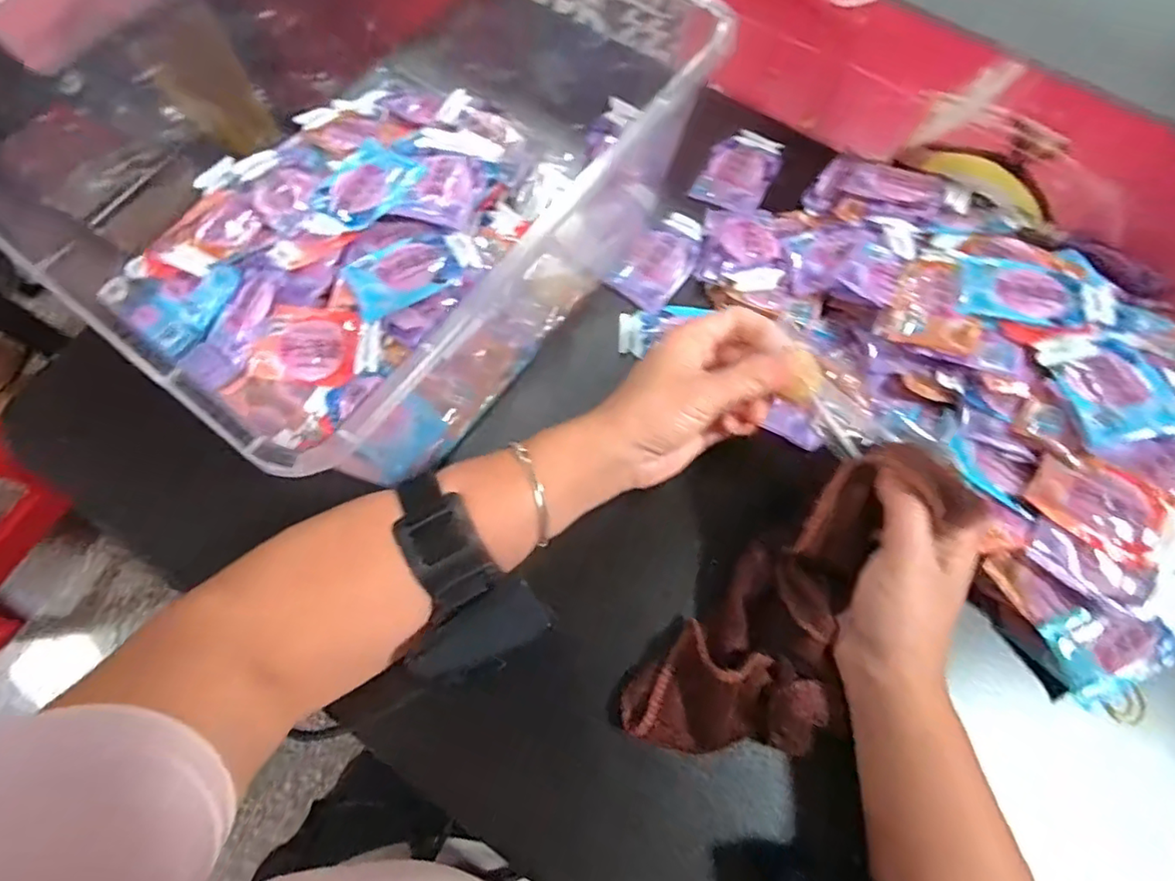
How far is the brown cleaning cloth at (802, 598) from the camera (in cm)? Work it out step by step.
Endpoints: (951, 468), (676, 750)
Physical size ≈ 19.8 cm
Size in pixels = √((951 - 676)² + (750 - 468)²) = 394 px
Focal length ≈ 590 px
Depth = focal length × physical size / size in pixels = 590 × 19.8 / 394 = 29.6 cm
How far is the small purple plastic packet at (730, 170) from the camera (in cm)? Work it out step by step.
Endpoints: (756, 133), (717, 207)
Physical size ≈ 6.2 cm
Size in pixels = √((756 - 717)² + (207 - 133)²) = 84 px
Depth = focal length × physical size / size in pixels = 590 × 6.2 / 84 = 43.5 cm
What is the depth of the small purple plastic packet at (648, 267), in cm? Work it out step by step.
Endpoints: (695, 219), (628, 300)
Physical size ≈ 7.2 cm
Size in pixels = √((695 - 628)² + (300 - 219)²) = 105 px
Depth = focal length × physical size / size in pixels = 590 × 7.2 / 105 = 40.5 cm
